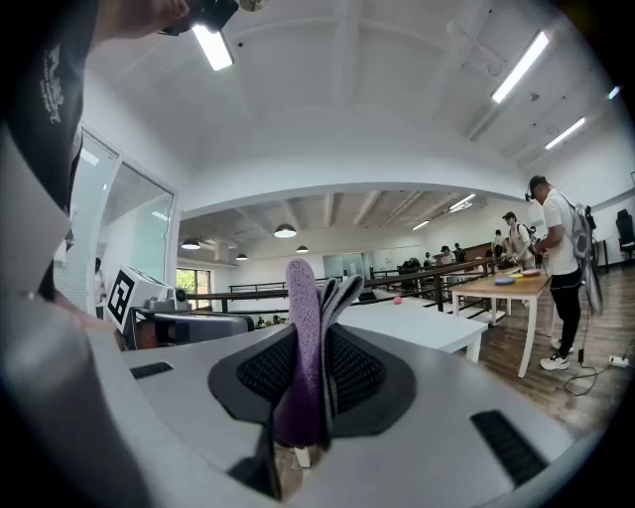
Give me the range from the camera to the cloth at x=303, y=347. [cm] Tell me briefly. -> The range from the camera to the cloth at x=303, y=347 is 9.6 cm.
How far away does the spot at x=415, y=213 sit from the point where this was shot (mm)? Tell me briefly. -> From the viewpoint of this photo, the spot at x=415, y=213 is 6056 mm away.
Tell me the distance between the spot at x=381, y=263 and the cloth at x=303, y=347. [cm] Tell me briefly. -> distance from the spot at x=381, y=263 to the cloth at x=303, y=347 is roughly 706.1 cm
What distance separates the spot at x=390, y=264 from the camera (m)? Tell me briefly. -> The spot at x=390, y=264 sits 6.399 m from the camera.
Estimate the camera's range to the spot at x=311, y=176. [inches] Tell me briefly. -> The spot at x=311, y=176 sits 73.9 in from the camera.
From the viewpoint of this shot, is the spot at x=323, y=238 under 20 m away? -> Yes.
